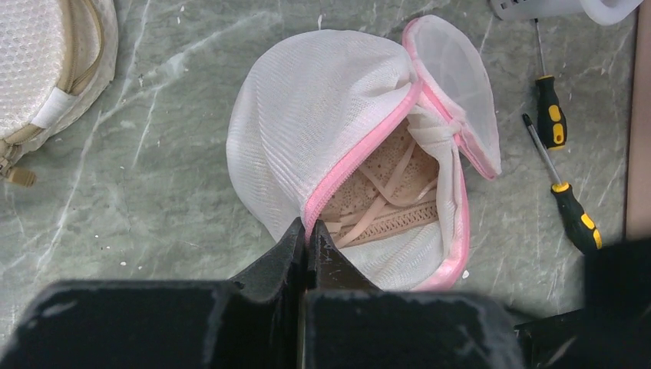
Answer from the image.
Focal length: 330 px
Straight-line distance, the spot at pixel (612,61) to the spot at pixel (494,224)? Answer in mm. Roughly is fine.
Answer: ~294 millimeters
From where this photo was taken, how far away is the spot at pixel (634,211)? Answer in mm. Roughly is fine.
Answer: ~452 millimeters
how much behind the spot at pixel (450,346) is the spot at pixel (612,61)
Answer in mm. Roughly is fine.
Answer: ~408 millimeters
I'm trying to figure out if the spot at pixel (320,175) or the spot at pixel (237,231) is closer to the camera. Which?
Answer: the spot at pixel (320,175)
Of the spot at pixel (494,224) and the spot at pixel (642,164), which is a longer way from the camera?
Answer: the spot at pixel (642,164)
